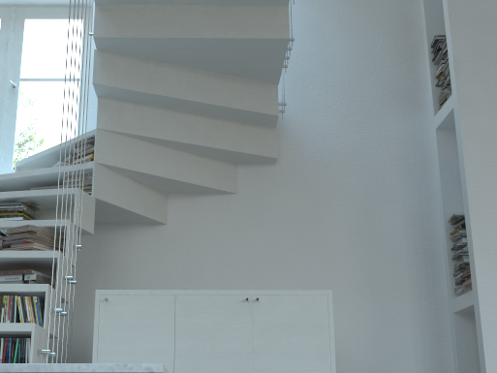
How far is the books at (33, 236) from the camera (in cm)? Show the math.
Edges: (6, 233), (54, 236)
Actual span ≈ 22.6 cm
Span in the image = √((54 − 6)² + (236 − 233)²) = 48 px
Focal length ≈ 860 px
Depth = focal length × actual span / span in the image = 860 × 22.6 / 48 = 404.9 cm
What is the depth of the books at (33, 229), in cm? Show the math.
Edges: (5, 229), (55, 232)
Actual span ≈ 23.0 cm
Span in the image = √((55 − 5)² + (232 − 229)²) = 50 px
Depth = focal length × actual span / span in the image = 860 × 23.0 / 50 = 395.6 cm
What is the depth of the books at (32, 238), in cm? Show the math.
Edges: (6, 234), (62, 244)
Actual span ≈ 26.4 cm
Span in the image = √((62 − 6)² + (244 − 234)²) = 57 px
Depth = focal length × actual span / span in the image = 860 × 26.4 / 57 = 398.3 cm
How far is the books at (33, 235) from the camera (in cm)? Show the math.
Edges: (6, 231), (55, 236)
Actual span ≈ 22.9 cm
Span in the image = √((55 − 6)² + (236 − 231)²) = 49 px
Depth = focal length × actual span / span in the image = 860 × 22.9 / 49 = 401.9 cm
